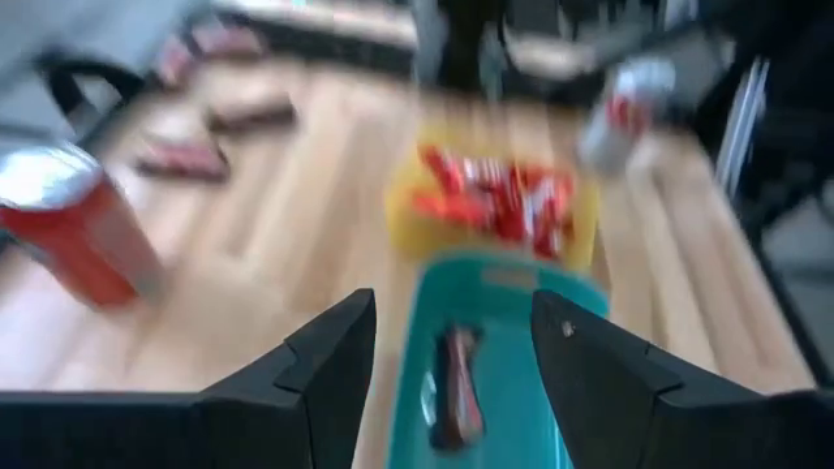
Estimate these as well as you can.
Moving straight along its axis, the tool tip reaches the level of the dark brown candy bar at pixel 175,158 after 32.4 cm.
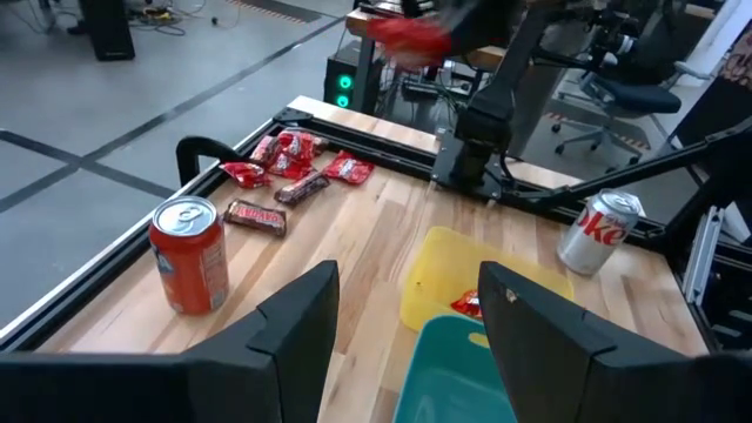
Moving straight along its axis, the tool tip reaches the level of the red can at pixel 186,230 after 22.2 cm.
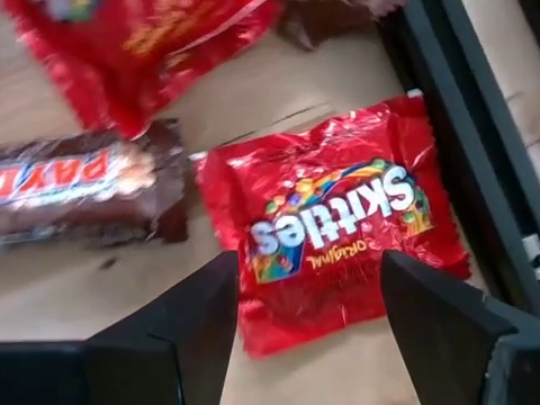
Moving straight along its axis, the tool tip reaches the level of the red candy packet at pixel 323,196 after 2.2 cm.
